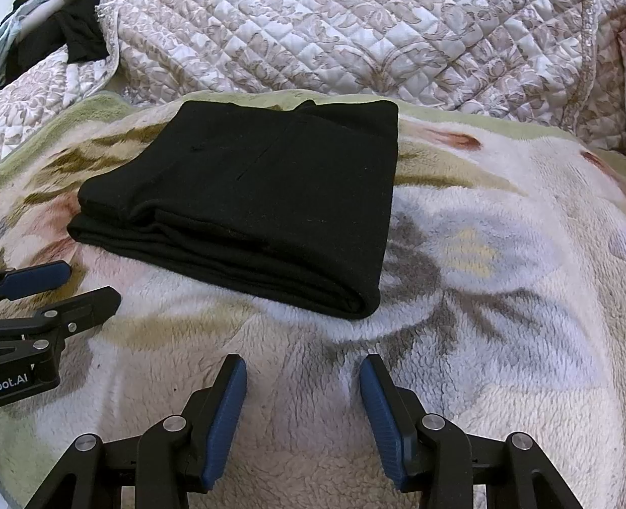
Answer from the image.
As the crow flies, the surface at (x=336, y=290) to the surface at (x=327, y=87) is 0.36 meters.
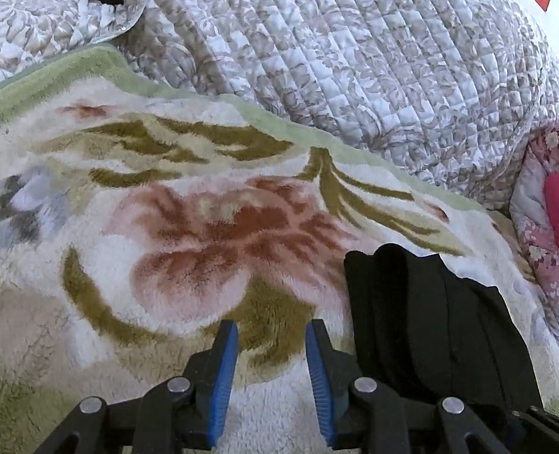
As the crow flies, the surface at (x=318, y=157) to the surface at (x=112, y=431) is 0.37 meters.
